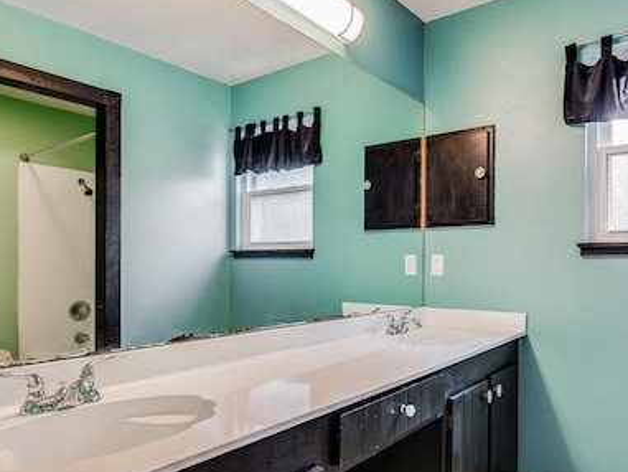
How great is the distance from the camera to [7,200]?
1.04 m

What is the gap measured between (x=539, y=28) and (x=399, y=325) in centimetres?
151

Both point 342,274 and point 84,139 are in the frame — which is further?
point 342,274

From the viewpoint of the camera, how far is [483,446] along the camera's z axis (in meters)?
1.68

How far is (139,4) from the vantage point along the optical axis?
4.43 feet

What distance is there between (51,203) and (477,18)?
2.04 metres

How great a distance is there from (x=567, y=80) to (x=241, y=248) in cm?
154

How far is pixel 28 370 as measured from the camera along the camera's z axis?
1.11 meters

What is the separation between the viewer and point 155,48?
4.49 ft

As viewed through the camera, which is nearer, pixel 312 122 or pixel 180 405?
pixel 180 405

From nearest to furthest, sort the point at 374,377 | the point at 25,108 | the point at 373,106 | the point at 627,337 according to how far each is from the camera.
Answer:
the point at 25,108
the point at 374,377
the point at 627,337
the point at 373,106

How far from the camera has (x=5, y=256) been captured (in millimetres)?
1036

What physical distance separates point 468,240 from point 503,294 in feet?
1.03

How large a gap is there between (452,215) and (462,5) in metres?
1.05

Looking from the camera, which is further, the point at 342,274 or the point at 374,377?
the point at 342,274

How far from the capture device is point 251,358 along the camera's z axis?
157 centimetres

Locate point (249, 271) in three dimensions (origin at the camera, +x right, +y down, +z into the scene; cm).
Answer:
(-20, 12, 157)

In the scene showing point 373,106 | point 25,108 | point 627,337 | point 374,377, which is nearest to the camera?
point 25,108

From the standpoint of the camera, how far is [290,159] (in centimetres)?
173

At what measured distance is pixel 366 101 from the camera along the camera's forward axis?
2.07 meters

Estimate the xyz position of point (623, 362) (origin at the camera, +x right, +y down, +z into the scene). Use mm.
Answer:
(1298, 528, 1713)

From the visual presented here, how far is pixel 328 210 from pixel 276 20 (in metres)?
0.71

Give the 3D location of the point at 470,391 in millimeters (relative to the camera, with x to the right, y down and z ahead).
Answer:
(584, 578, 1595)
